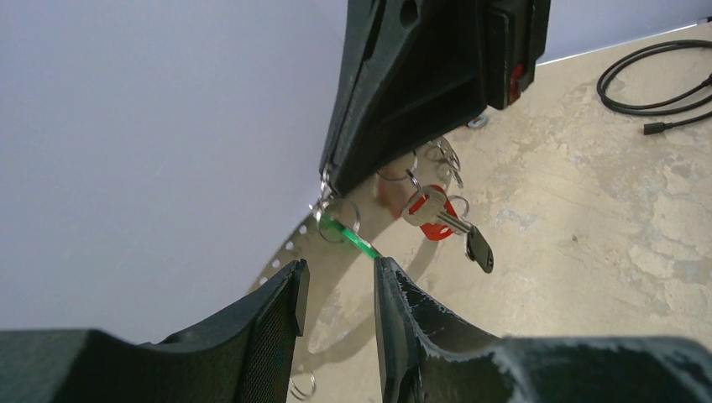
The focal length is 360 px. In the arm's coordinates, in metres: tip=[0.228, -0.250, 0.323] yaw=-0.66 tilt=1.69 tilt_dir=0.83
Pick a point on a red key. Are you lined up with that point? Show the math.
Red key: pixel (432, 214)
Spot straight below the gripper: below the picture
Offset right in the picture ≈ 0.027 m
Offset up in the picture ≈ 0.056 m
Picture right, in the arm's axes = (cos(yaw), sin(yaw)) = (cos(-0.66), sin(-0.66)) = (0.790, -0.613)
Picture up, in the arm's axes = (-sin(yaw), cos(yaw)) = (0.613, 0.790)
Move = offset right * picture right + offset up * picture up = 0.027 * (0.790, -0.613) + 0.056 * (0.613, 0.790) = (0.056, 0.028) m
New position = tip + move = (0.228, -0.250) + (0.056, 0.028) = (0.284, -0.222) m
Distance to move = sqrt(0.056^2 + 0.028^2) = 0.063 m
Lined up (within 0.02 m)? 0.063 >= 0.02, so no
